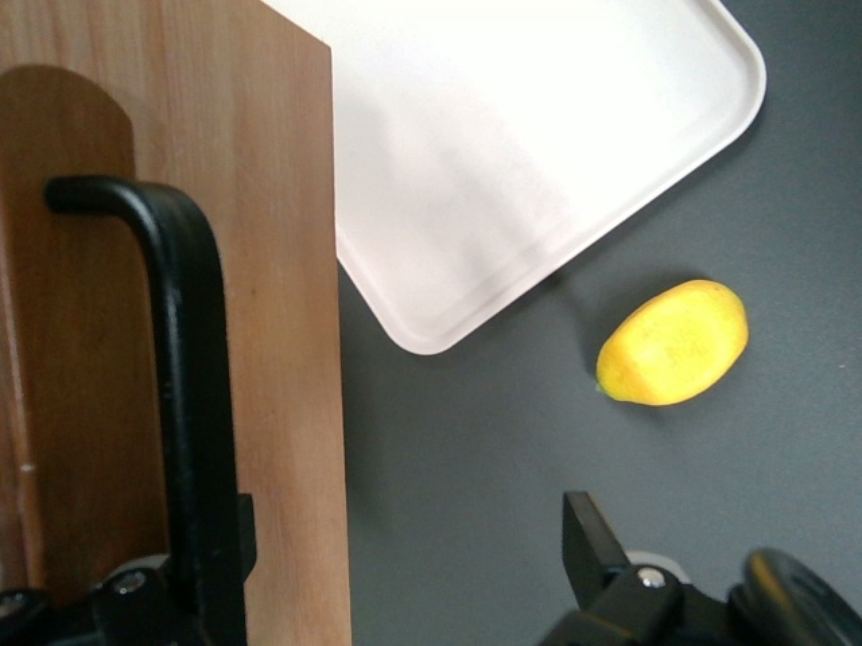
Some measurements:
Suppose the yellow lemon gets packed so it sits right over the handle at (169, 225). In the photo, does the yellow lemon move left or right? left
Is a leftward move in the image the correct choice for getting from the yellow lemon to the handle? yes
Pulled directly away from the camera, would the handle lead the way ahead of the yellow lemon? no
